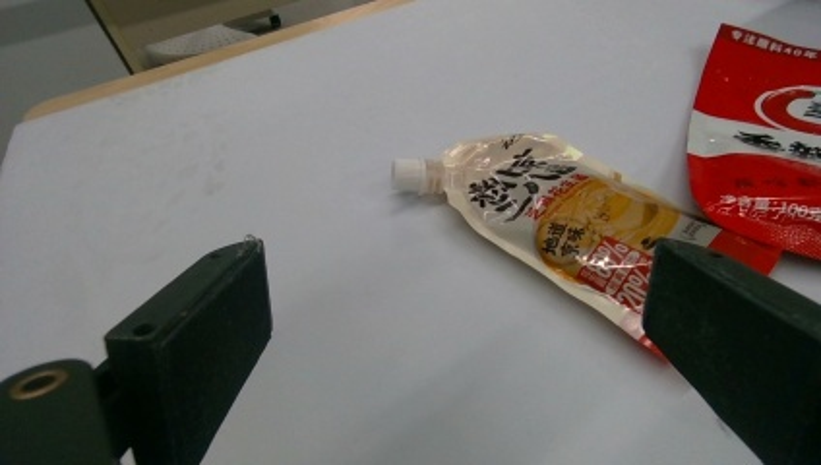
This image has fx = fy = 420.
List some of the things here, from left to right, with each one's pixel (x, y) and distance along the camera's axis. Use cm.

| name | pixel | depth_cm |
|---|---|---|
| squeeze pouch with cap | [562, 212] | 19.7 |
| red plastic packet | [754, 148] | 22.3 |

